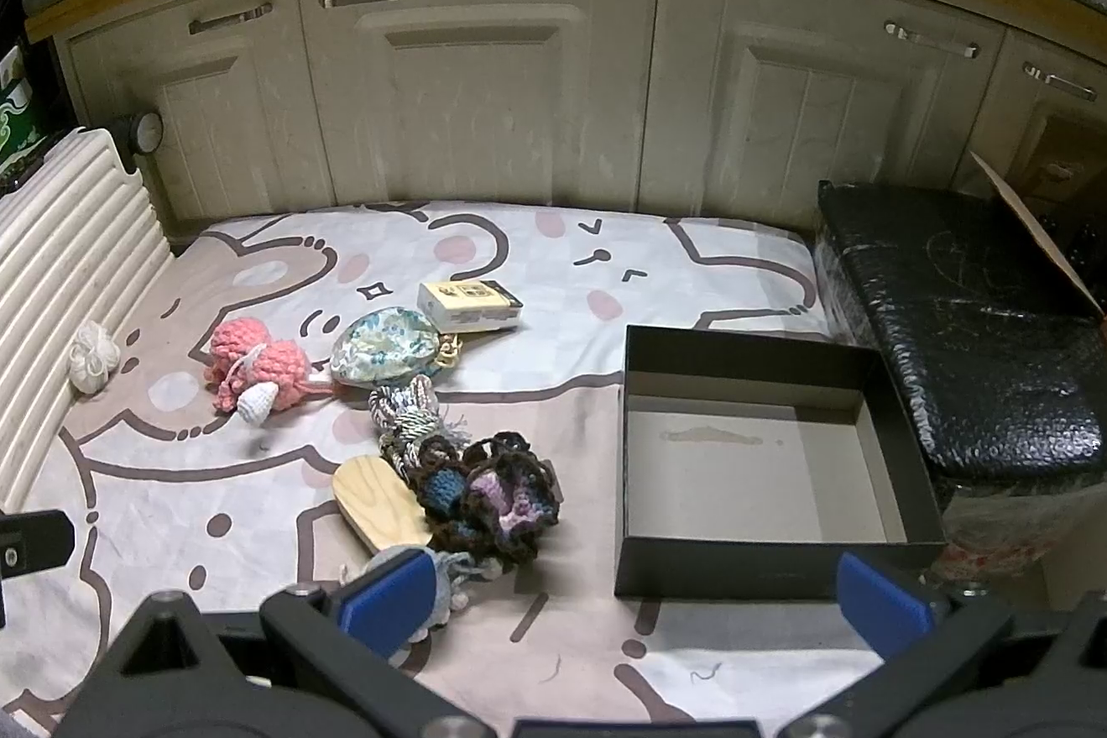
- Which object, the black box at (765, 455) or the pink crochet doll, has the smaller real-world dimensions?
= pink crochet doll
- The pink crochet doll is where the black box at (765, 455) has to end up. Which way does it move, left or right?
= left
